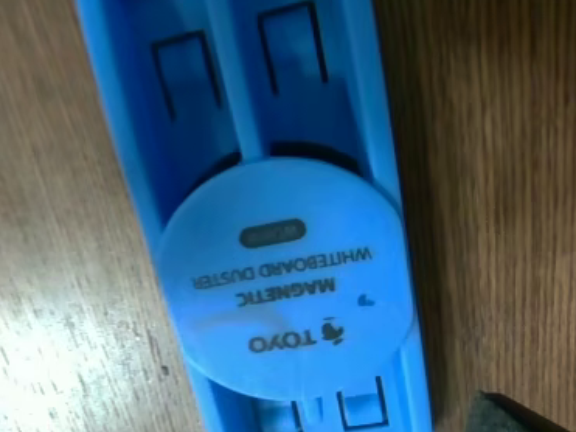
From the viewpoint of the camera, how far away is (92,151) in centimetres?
12.2

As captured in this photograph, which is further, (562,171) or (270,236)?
(562,171)

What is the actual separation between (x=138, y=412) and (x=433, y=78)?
122 mm

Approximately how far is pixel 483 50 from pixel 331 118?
0.128 feet

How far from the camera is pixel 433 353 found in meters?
0.141

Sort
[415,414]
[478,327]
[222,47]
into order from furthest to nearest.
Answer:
[478,327] > [415,414] > [222,47]

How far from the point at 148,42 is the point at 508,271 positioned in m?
0.103

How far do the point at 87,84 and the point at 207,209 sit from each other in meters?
0.049

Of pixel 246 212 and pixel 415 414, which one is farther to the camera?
pixel 415 414

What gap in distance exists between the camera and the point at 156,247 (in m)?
0.100

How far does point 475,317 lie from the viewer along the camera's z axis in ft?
0.454

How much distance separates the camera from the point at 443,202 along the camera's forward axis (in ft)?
0.419

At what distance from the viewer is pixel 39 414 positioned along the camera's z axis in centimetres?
14.6

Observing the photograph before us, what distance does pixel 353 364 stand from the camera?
0.349 feet

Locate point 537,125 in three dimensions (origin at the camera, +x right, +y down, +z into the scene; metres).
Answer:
(0.057, -0.021, 0.123)

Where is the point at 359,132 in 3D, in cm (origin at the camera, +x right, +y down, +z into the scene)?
(1.4, -1.6, 10.2)

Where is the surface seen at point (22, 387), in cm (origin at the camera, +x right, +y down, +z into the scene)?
(-8.1, 5.2, 14.3)

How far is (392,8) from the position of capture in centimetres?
11.3

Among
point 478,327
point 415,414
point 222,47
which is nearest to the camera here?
point 222,47

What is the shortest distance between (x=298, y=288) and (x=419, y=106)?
0.171 feet

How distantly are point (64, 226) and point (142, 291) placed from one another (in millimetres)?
27

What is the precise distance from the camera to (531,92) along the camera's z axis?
0.394ft

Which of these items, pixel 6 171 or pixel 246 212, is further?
pixel 6 171
